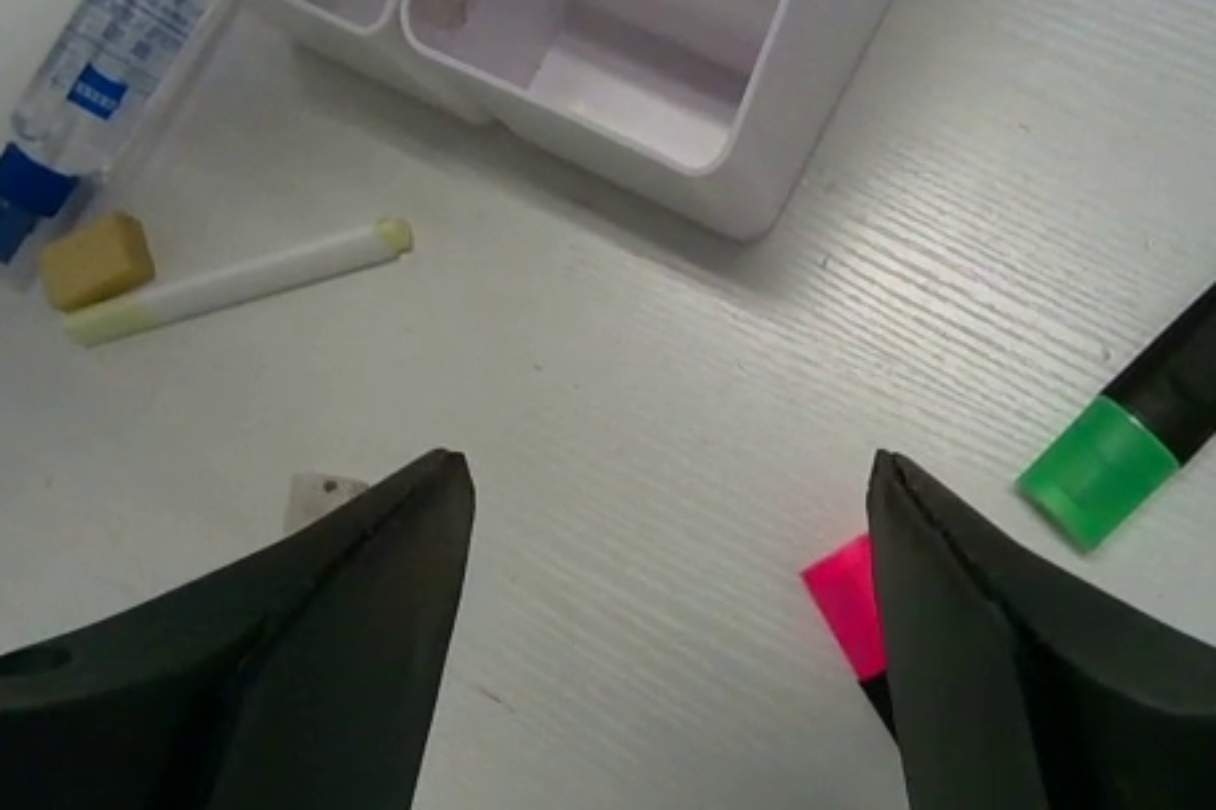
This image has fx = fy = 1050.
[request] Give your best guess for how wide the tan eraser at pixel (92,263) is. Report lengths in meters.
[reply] The tan eraser at pixel (92,263) is approximately 0.025 m in width.
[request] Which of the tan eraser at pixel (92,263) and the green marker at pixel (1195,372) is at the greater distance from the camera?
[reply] Comparing how far the tan eraser at pixel (92,263) and the green marker at pixel (1195,372) are from the camera, the farther is the tan eraser.
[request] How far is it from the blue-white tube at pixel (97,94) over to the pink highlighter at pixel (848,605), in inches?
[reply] The distance of the blue-white tube at pixel (97,94) from the pink highlighter at pixel (848,605) is about 11.2 in.
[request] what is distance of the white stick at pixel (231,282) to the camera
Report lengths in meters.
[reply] The distance between the lens and the white stick at pixel (231,282) is 0.340 m.
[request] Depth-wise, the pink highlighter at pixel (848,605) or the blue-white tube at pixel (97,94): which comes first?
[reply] Between the pink highlighter at pixel (848,605) and the blue-white tube at pixel (97,94), the lens is nearest to the pink highlighter.
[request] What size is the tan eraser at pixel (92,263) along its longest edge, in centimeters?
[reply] In real life, the tan eraser at pixel (92,263) is about 3.7 cm long.
